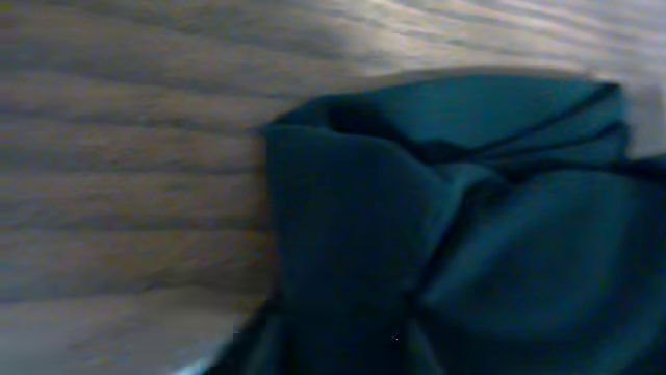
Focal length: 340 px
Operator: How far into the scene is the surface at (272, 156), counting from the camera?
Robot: 3.5 inches.
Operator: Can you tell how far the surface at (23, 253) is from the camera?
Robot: 2.8 inches.
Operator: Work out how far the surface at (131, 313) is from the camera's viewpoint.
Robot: 3.2 inches.
